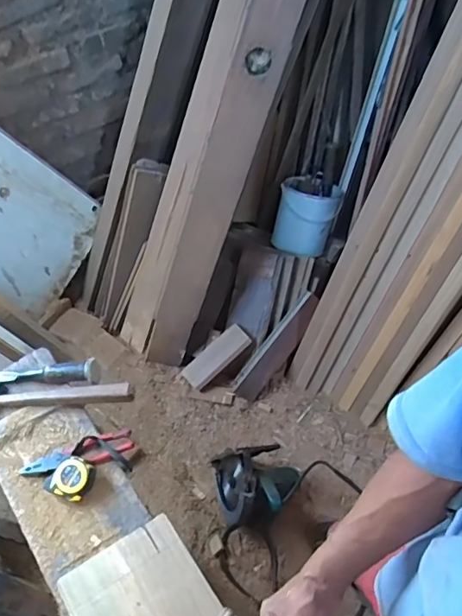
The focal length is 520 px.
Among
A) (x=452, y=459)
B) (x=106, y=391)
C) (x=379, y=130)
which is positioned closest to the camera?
(x=452, y=459)

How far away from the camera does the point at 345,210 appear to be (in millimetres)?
1716

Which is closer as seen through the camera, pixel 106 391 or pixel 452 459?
pixel 452 459

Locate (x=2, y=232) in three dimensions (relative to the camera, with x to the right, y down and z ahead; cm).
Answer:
(-65.9, -19.5, 149.8)

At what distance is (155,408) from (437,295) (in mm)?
817

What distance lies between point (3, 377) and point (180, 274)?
0.647m

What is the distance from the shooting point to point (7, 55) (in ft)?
4.453

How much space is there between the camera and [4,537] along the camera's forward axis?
1142 mm

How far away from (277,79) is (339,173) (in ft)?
1.518

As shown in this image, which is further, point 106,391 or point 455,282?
point 455,282

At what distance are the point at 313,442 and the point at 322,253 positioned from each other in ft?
1.892

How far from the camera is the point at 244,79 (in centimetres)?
127.9

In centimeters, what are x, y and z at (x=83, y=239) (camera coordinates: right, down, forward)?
(-47.3, -19.3, 167.0)

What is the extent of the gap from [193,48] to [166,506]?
3.889 ft

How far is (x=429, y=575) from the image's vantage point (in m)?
0.438

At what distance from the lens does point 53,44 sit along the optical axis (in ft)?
4.658

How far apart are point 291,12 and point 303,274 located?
0.637m

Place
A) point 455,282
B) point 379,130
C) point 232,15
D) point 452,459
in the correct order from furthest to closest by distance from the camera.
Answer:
point 379,130
point 455,282
point 232,15
point 452,459

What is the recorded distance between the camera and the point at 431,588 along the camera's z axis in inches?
16.95

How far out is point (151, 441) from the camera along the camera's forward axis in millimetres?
1458

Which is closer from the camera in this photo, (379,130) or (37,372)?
(37,372)

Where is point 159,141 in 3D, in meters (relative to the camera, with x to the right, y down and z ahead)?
(-0.206, -0.431, 1.509)

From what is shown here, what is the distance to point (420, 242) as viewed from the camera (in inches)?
51.60
